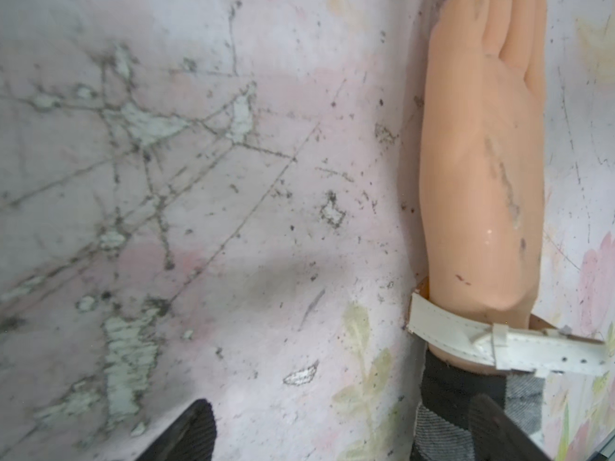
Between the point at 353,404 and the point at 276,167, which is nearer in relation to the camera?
the point at 276,167

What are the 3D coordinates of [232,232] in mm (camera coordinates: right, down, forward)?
(-23, 1, 104)

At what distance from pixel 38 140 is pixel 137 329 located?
0.05m

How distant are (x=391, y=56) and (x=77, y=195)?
0.371ft

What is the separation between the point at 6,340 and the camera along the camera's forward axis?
0.08 meters

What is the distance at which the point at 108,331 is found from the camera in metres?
0.09

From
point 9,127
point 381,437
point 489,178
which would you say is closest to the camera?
point 9,127

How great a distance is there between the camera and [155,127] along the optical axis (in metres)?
0.09

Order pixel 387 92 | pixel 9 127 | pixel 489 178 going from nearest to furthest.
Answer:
pixel 9 127
pixel 489 178
pixel 387 92

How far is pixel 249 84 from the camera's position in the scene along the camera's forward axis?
100mm

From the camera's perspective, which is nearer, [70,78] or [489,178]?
[70,78]

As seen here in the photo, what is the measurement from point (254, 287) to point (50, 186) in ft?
0.19

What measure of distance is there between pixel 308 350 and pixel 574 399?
330 mm

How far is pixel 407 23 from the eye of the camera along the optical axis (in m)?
0.12

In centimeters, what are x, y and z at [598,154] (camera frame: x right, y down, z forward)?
(23.6, -5.8, 23.1)

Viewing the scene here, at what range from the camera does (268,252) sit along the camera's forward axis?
11.1 cm

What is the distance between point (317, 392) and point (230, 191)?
84 mm

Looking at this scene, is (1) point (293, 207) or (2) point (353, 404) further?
(2) point (353, 404)

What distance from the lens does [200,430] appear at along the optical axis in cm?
8.8

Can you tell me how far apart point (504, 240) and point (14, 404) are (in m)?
0.15

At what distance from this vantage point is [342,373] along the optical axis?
0.14 meters

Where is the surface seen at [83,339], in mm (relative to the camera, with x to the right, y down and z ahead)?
(-59, 27, 90)

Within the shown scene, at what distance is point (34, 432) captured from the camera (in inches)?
3.47
